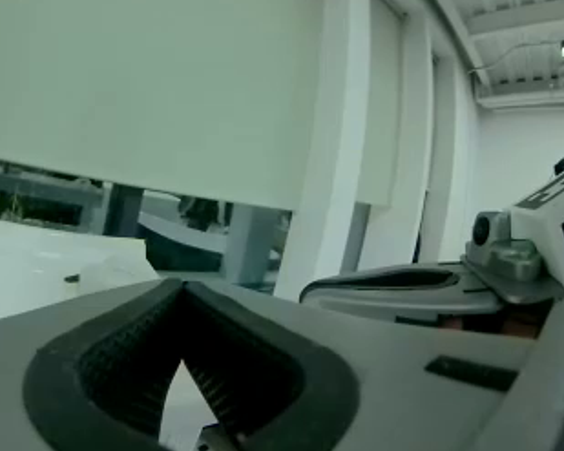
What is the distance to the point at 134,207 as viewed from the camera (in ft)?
2.76

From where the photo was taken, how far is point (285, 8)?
102.9 centimetres

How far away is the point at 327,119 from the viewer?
4.108 feet

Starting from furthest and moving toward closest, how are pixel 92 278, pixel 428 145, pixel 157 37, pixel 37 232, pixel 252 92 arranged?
pixel 428 145
pixel 252 92
pixel 157 37
pixel 37 232
pixel 92 278

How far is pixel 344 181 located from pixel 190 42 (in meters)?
0.88

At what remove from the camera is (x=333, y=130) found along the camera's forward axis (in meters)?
1.24

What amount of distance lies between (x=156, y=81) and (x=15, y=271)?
2.269 feet

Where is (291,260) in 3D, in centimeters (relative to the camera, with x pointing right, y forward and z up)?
(4.4, 136.8, -16.1)

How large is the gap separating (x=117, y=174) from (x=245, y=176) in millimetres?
506

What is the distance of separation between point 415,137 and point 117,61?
1915 mm

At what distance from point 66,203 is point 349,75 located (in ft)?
5.00

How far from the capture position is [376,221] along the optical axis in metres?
2.10

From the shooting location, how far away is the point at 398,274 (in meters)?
0.17

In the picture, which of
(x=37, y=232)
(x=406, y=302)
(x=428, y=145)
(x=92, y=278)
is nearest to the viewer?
(x=406, y=302)

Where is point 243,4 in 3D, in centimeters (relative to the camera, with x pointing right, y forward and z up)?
(-9.0, 87.7, 86.8)

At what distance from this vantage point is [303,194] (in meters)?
1.33

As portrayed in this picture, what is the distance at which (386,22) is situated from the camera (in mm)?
1669

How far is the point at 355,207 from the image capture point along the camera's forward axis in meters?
2.08

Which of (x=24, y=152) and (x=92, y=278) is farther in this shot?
(x=24, y=152)

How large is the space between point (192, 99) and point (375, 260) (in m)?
1.73

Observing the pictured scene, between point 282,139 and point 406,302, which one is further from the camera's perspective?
point 282,139

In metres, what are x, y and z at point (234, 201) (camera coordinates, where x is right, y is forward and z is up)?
(-0.181, 1.081, 0.089)

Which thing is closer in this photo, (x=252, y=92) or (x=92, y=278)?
(x=92, y=278)
